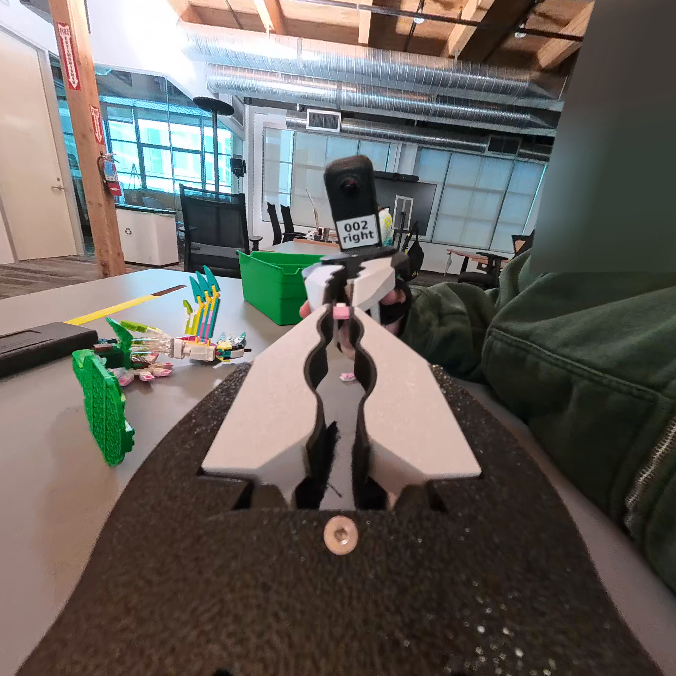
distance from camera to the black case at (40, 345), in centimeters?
29.4
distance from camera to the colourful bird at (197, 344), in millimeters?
327
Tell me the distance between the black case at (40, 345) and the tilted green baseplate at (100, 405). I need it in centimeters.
17.6
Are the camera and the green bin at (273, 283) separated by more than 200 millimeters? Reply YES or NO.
YES.
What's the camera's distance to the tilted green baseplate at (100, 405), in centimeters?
19.9
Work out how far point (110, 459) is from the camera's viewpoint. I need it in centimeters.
19.1
